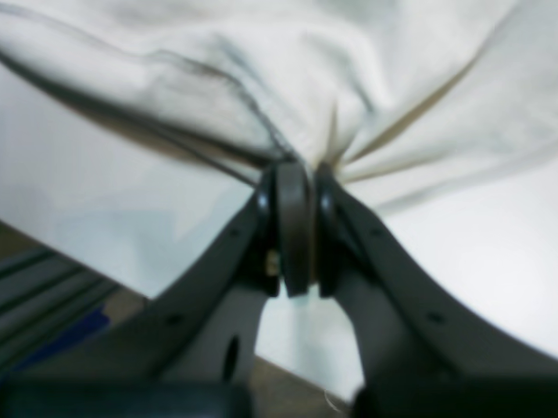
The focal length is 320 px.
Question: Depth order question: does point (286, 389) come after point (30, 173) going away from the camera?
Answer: yes

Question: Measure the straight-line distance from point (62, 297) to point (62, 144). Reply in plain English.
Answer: It comes to 0.19 m.

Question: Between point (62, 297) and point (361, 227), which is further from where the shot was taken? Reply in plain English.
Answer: Point (62, 297) is further away.

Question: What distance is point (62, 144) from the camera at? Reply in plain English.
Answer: It's about 0.13 m away.

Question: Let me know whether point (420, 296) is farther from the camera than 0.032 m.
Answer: yes

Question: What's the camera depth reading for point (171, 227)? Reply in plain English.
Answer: Point (171, 227) sits about 0.13 m away.

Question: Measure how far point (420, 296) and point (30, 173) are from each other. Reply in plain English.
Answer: Looks like 0.15 m.

